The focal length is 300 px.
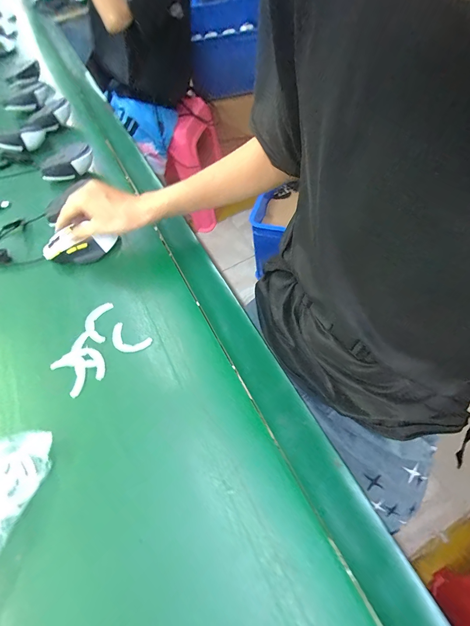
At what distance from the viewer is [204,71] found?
1234mm

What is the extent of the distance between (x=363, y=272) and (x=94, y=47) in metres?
1.47

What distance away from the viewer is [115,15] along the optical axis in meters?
0.79

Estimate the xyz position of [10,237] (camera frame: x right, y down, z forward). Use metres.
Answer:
(-0.416, -0.141, 0.554)

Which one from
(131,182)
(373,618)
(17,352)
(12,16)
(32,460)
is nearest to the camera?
(373,618)

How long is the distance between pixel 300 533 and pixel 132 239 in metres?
0.49

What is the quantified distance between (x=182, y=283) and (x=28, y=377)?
25.1 centimetres

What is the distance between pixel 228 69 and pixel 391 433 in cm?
153.7

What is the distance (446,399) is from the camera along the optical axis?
0.35m

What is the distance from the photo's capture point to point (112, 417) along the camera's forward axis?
1.238 ft

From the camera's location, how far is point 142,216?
1.399 feet

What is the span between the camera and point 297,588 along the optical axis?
0.28 m

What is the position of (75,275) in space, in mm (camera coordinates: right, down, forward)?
(-268, -64, 501)

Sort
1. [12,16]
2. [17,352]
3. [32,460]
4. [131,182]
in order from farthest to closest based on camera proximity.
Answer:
[12,16] > [131,182] > [17,352] > [32,460]

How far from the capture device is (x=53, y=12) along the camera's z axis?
50.77 inches

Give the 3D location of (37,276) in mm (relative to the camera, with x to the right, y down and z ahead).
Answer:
(-339, -63, 513)

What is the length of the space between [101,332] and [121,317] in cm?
3.4

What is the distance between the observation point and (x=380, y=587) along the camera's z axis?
264 millimetres

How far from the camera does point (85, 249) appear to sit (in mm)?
499

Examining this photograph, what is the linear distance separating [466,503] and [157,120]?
1.63 meters

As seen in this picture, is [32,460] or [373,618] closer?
[373,618]

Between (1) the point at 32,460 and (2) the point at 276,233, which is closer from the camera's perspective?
(1) the point at 32,460

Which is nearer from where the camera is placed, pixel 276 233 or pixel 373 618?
pixel 373 618
